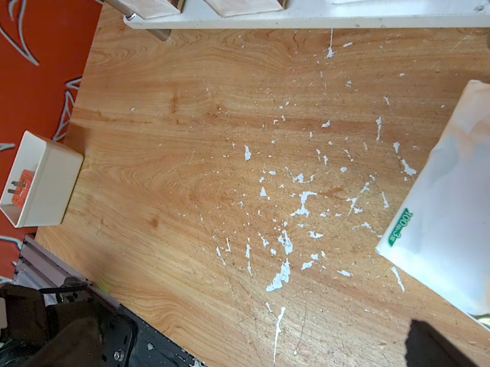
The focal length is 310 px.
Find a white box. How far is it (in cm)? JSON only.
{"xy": [45, 157], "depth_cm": 53.8}
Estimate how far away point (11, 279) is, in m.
0.654
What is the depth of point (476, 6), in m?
0.215
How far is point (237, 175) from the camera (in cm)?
38.2
